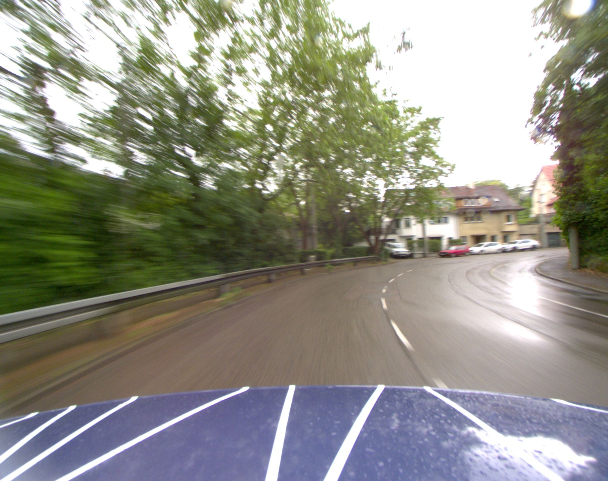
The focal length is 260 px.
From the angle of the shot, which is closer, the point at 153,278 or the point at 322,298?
the point at 153,278

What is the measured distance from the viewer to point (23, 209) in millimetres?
4826

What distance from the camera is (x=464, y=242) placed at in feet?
123

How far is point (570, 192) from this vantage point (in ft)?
44.3

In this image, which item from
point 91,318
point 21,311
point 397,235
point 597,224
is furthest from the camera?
point 397,235

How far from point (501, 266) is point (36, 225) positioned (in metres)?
47.6

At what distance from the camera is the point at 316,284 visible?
1322cm

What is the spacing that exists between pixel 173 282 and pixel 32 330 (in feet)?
20.1

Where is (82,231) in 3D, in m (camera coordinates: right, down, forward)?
(-5.34, -0.21, 6.11)

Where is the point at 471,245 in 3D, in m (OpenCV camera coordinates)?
(23.97, 0.80, 38.92)

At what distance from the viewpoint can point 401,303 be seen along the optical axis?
8.53 m

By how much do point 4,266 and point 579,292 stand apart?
16.0m

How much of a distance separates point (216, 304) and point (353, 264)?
66.7 feet

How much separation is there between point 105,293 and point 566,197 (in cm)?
1958

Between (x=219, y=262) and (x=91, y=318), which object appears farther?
(x=219, y=262)

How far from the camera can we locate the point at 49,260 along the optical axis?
17.0 ft

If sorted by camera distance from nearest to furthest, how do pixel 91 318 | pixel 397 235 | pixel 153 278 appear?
pixel 91 318
pixel 153 278
pixel 397 235

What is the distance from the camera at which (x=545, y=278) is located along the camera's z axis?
502 inches

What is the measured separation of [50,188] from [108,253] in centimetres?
203

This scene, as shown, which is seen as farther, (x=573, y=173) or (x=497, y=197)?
(x=497, y=197)

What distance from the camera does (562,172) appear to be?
45.5ft

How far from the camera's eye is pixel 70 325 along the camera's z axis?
11.5ft

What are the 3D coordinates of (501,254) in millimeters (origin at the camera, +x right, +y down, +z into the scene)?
(24999, 1906, 34591)
